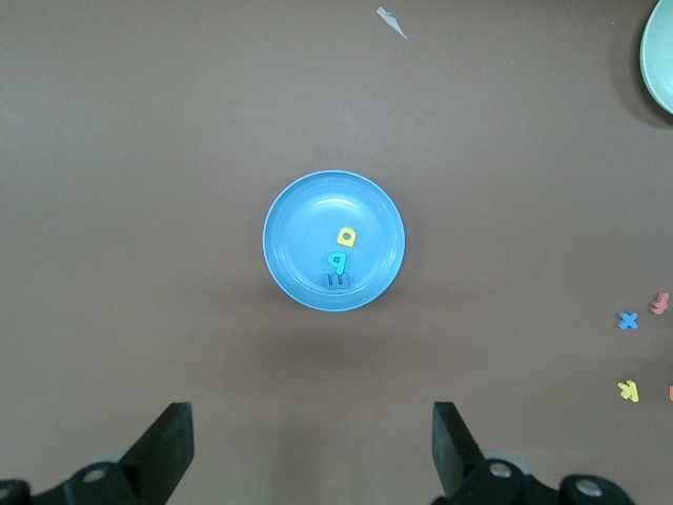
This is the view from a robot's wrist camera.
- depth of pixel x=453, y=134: 56.5 centimeters
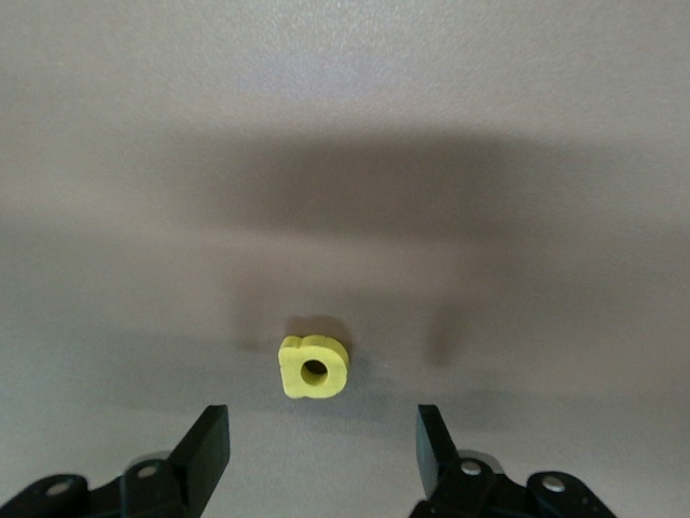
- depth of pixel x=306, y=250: 14.2 centimeters
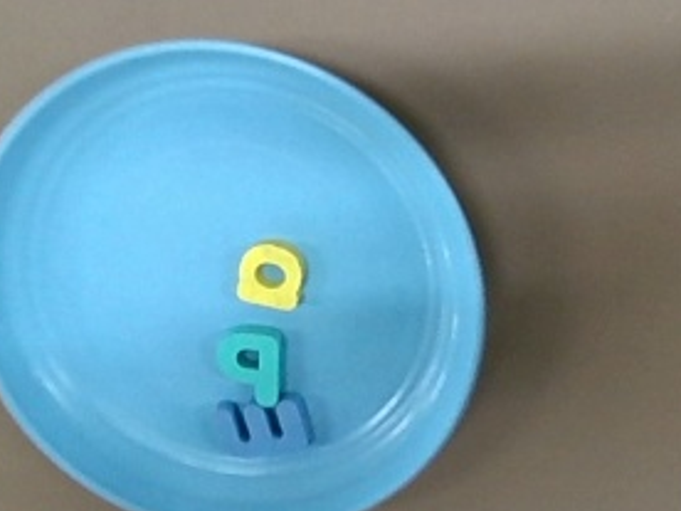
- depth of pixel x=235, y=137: 35.0 centimeters
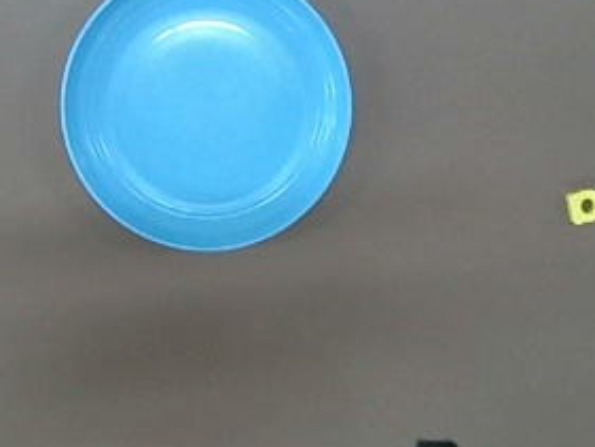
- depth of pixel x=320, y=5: 56.4 centimeters
